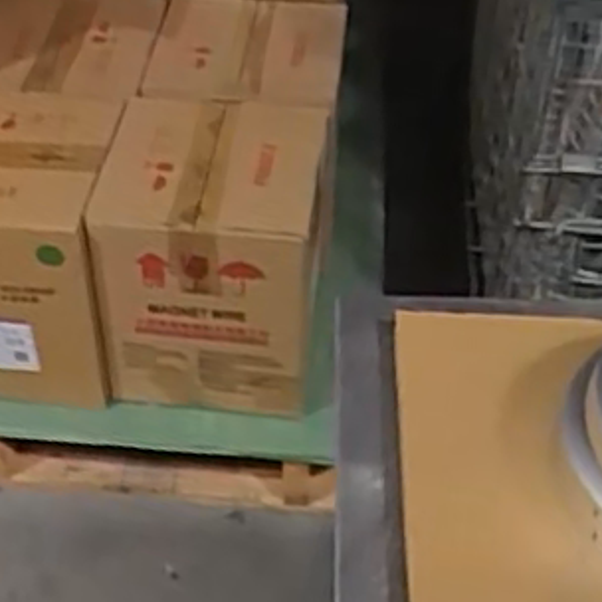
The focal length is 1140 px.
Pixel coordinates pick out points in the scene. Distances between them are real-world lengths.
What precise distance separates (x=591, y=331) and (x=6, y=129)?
803mm

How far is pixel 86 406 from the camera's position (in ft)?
4.163

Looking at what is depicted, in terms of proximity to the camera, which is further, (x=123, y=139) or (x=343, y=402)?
(x=123, y=139)

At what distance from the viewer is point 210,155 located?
47.00 inches

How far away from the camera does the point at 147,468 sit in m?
1.306

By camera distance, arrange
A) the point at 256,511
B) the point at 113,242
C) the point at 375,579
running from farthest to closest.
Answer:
the point at 256,511 > the point at 113,242 > the point at 375,579

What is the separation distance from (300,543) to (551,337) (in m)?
0.752

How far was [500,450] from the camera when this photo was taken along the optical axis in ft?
1.740

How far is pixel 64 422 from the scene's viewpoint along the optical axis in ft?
4.199

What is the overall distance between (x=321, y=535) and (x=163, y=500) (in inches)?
7.39

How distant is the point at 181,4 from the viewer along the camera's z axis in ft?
4.436

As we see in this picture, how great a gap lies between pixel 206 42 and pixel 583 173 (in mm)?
458

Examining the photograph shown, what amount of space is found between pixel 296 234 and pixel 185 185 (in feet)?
0.452

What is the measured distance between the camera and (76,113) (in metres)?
1.219

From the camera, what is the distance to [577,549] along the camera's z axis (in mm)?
486

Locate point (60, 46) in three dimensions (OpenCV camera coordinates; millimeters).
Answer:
(-286, -303, 1323)

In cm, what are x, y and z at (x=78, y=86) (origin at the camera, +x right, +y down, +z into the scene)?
(-25.0, -24.1, 125.1)

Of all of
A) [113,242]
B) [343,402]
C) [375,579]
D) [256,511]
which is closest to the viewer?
[375,579]

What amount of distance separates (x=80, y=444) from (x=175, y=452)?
4.35 inches

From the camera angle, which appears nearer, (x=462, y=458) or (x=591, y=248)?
(x=462, y=458)

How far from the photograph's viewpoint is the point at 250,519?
1.294 metres

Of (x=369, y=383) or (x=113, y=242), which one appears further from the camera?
(x=113, y=242)

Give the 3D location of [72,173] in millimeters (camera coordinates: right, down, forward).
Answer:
(-235, -131, 1149)
